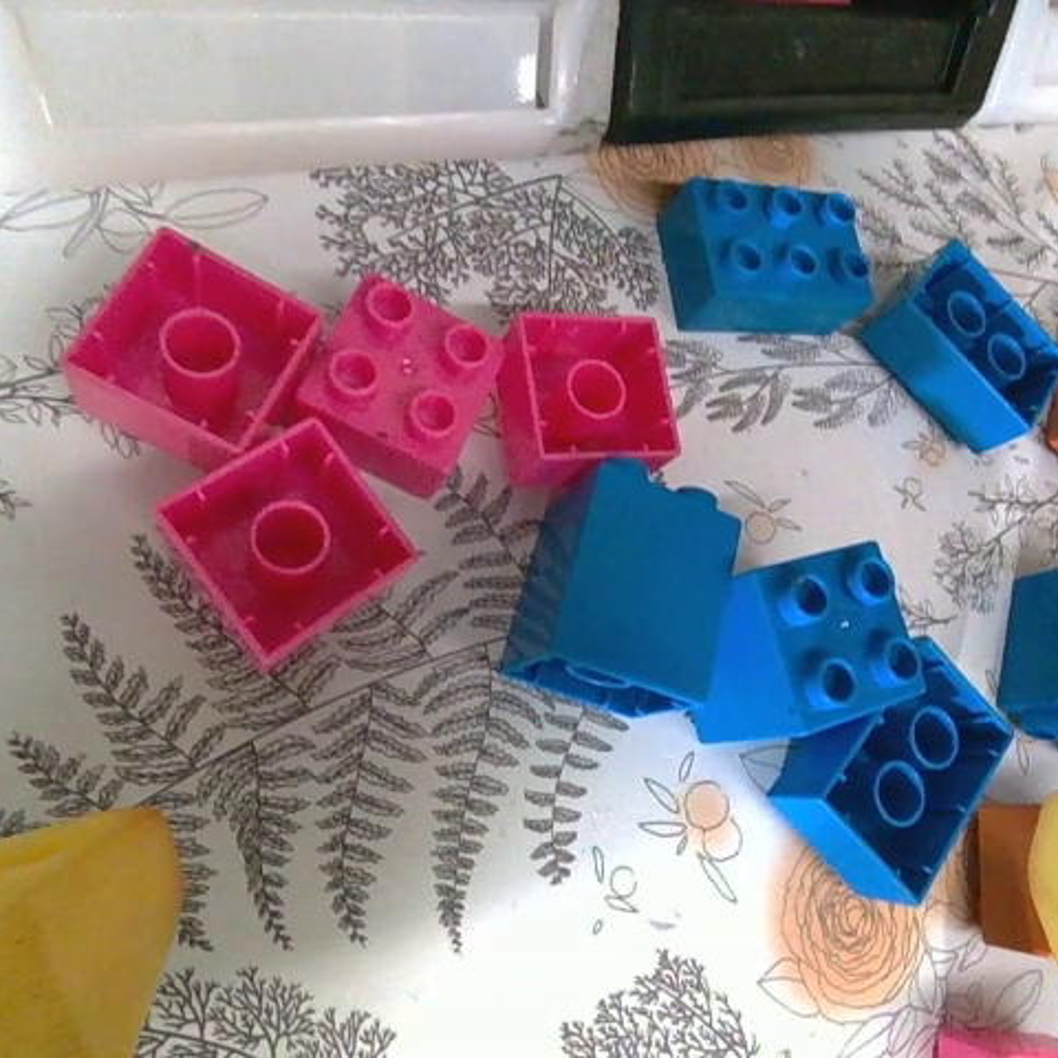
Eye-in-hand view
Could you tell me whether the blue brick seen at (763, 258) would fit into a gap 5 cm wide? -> yes
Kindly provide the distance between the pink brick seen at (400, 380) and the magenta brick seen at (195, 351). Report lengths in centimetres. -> 3.6 cm
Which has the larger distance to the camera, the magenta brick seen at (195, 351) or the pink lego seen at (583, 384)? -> the pink lego
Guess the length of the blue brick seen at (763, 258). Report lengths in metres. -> 0.051 m
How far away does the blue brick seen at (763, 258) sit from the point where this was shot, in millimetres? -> 201 mm
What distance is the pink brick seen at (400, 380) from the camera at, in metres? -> 0.163 m
